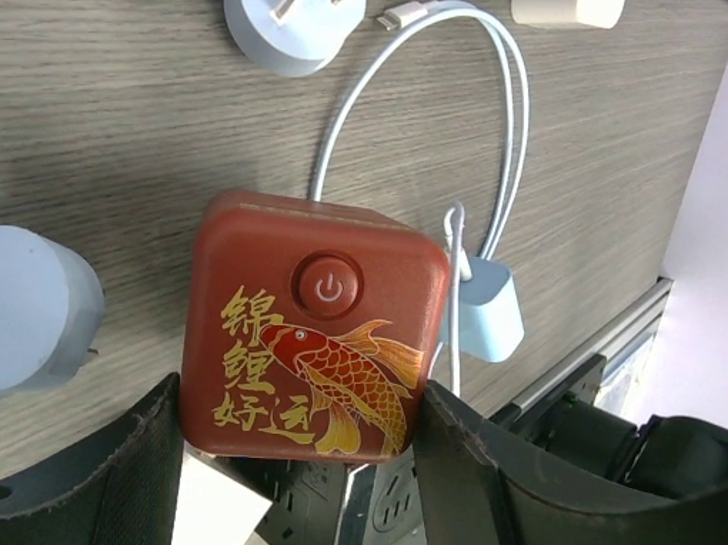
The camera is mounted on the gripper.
Should a gripper that must stay clear of the orange cube socket avoid moving left from the white adapter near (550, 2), as seen by the camera?
[A] yes [B] no
A

Suppose the camera faces due south. Is the white adapter on the west or east side of the orange cube socket?
[A] west [B] east
A

Which of the white adapter or the orange cube socket would a wiper moving upward from the image's bottom border reach sooner?
[A] the orange cube socket [B] the white adapter
A

Turn the image a quarter turn anticlockwise: which of the white adapter or the orange cube socket is then nearer the left-hand edge?
[A] the white adapter [B] the orange cube socket
A

